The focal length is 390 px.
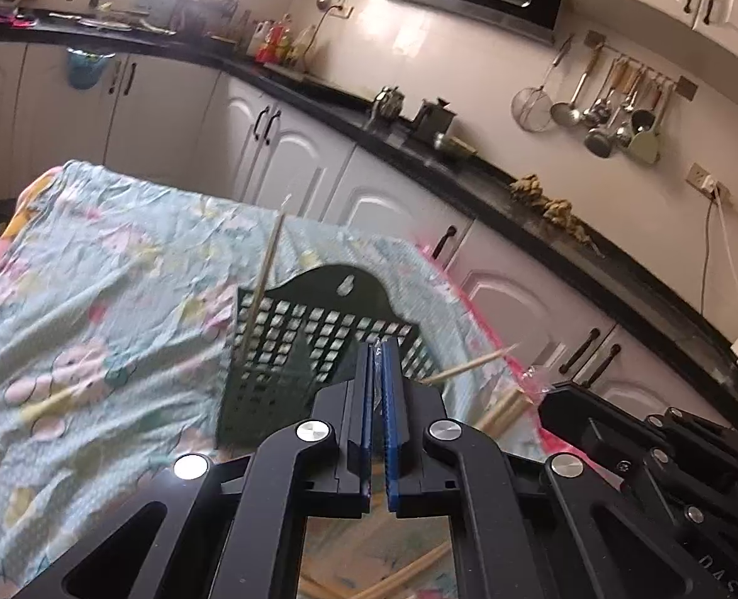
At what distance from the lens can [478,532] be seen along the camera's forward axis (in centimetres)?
5.4

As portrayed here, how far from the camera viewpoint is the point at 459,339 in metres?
0.600

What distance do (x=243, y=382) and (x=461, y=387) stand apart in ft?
1.087

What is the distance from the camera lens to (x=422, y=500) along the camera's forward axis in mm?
70

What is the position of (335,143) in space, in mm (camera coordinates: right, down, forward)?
(-95, -432, 1015)

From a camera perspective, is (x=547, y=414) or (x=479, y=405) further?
(x=479, y=405)

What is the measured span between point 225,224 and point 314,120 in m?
0.618

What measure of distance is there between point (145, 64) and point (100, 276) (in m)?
1.162

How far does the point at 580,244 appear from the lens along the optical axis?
0.997m

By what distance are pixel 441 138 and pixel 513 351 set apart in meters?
0.679

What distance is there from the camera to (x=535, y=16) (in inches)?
38.13

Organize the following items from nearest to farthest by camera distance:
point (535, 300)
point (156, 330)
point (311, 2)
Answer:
point (156, 330) < point (535, 300) < point (311, 2)

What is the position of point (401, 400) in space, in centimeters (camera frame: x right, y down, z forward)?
(0.8, 2.5, 9.3)

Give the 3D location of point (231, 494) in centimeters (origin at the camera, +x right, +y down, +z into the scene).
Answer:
(-2.7, 4.0, 6.8)

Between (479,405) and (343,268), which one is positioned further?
(479,405)

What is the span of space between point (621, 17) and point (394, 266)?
3.586ft

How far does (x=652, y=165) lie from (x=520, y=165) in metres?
0.480

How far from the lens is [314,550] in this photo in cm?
25.6

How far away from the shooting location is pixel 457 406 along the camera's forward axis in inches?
18.71

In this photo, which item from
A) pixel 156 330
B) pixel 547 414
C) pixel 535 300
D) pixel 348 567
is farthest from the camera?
pixel 535 300

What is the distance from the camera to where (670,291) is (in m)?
0.981

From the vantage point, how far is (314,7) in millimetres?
1612

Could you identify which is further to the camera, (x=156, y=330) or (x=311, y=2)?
(x=311, y=2)
